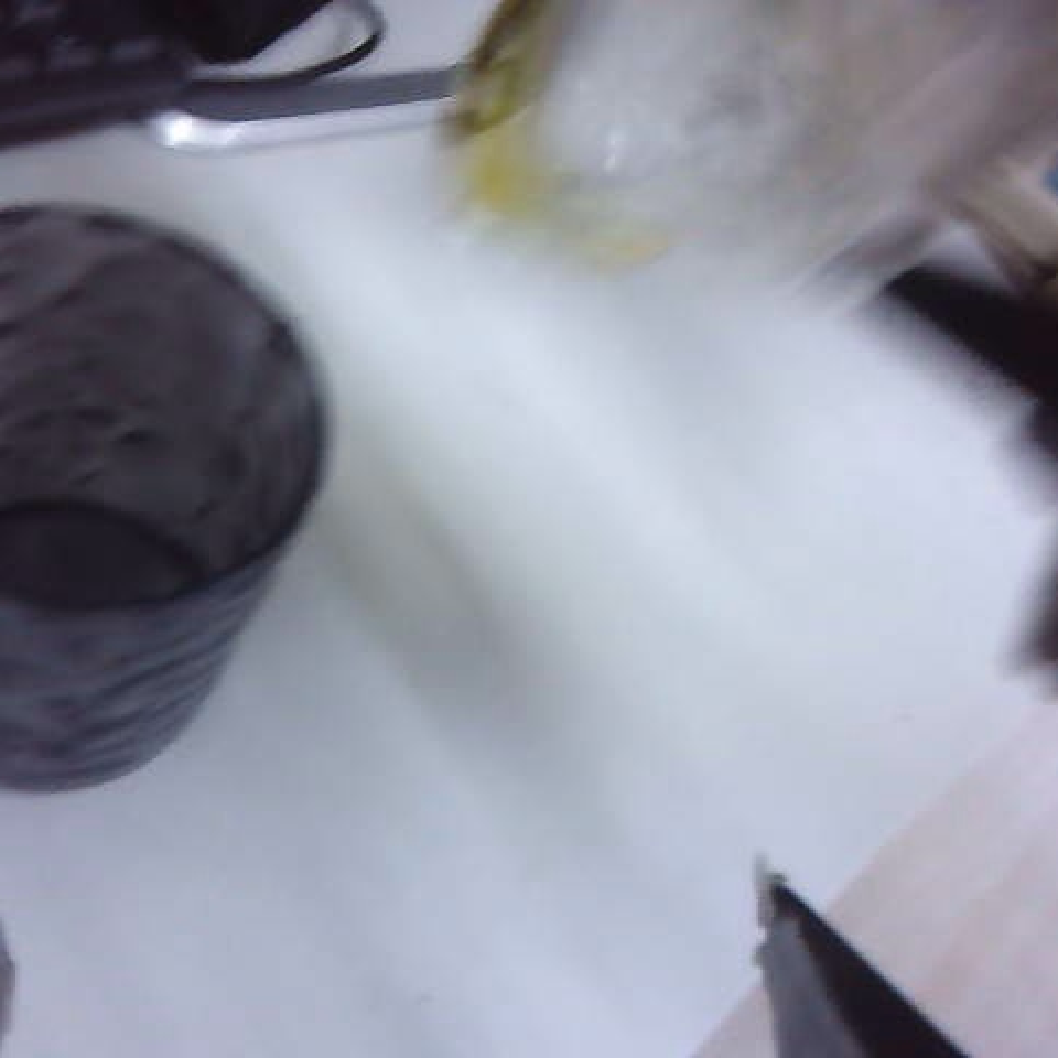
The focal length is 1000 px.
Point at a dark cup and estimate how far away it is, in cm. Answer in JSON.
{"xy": [71, 424], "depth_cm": 22.9}
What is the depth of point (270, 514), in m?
0.199
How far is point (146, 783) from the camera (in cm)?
22.9
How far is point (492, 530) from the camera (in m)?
0.300
